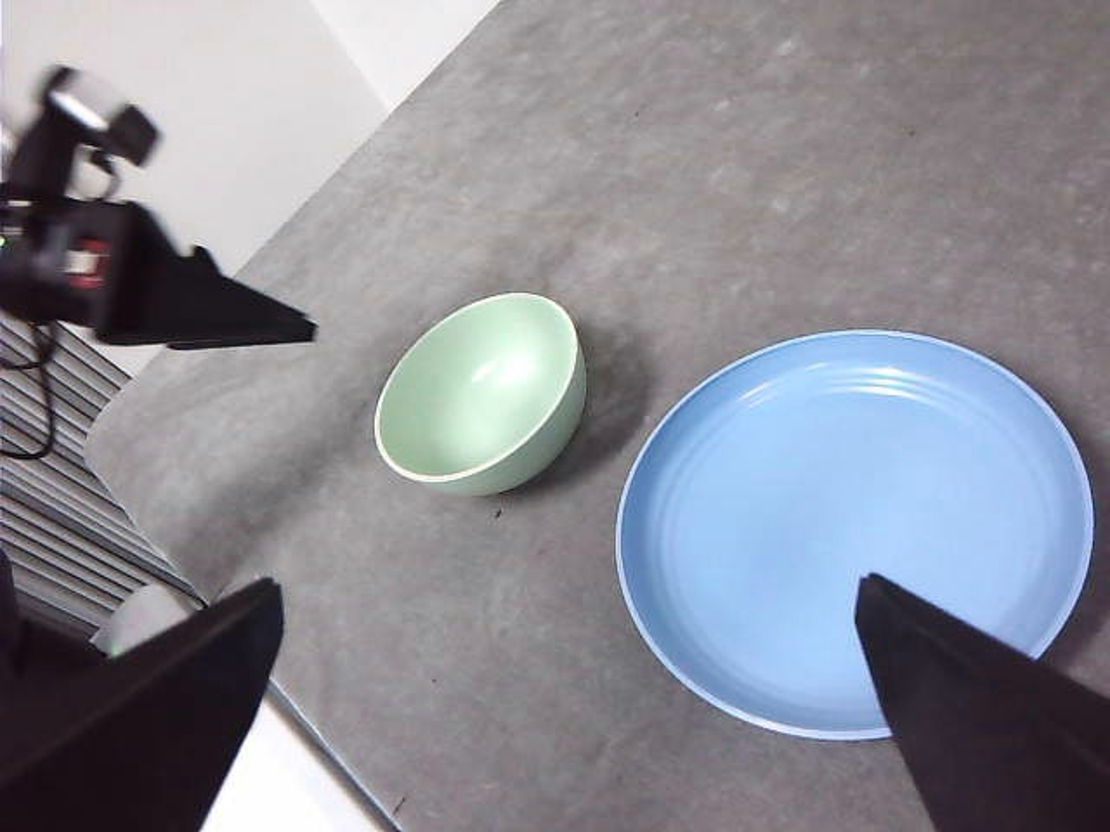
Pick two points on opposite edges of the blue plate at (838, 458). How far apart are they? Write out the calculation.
Actual size ≈ 19.7 cm
Edges: (644, 638), (1055, 418)
Size in pixels = √((1055 - 644)² + (638 - 418)²) = 466 px
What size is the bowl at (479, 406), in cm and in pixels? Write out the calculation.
Actual size ≈ 13.2 cm
Edges: (408, 477), (568, 317)
Size in pixels = √((568 - 408)² + (477 - 317)²) = 226 px
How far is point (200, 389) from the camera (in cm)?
69.0
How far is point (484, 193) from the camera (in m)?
0.676
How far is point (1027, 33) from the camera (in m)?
0.501
